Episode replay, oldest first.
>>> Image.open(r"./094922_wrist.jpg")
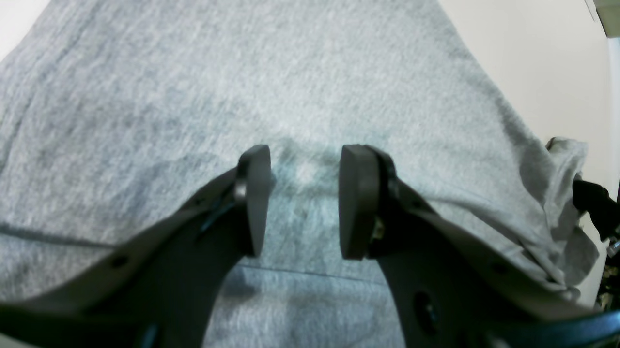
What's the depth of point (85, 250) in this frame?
0.120 metres
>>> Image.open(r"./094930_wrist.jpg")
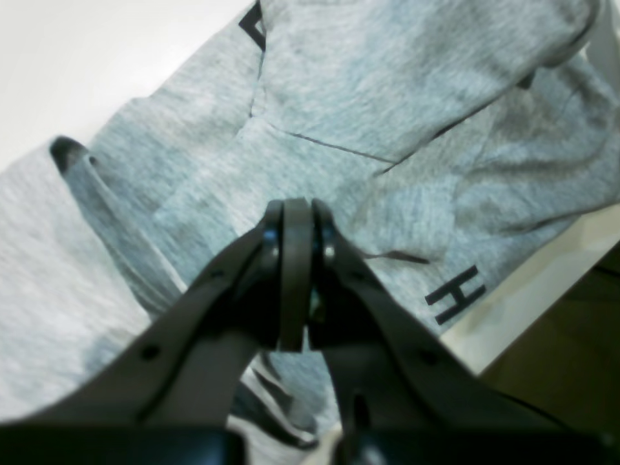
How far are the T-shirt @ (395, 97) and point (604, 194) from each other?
0.170 metres
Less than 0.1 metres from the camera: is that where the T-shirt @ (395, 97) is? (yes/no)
no
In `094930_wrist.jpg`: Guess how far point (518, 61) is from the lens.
0.189 metres
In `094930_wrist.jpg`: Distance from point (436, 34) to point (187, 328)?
0.183 metres
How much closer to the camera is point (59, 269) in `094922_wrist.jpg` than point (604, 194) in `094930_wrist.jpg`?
0.121 metres
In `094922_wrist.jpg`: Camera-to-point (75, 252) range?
0.118 metres
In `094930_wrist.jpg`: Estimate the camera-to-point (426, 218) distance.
0.189 metres
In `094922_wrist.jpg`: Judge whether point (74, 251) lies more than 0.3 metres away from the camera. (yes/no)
no
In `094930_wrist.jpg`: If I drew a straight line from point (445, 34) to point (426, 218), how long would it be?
0.093 metres
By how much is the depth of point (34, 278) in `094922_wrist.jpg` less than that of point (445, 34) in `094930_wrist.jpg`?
0.066 metres
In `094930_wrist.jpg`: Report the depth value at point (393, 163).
0.183 metres
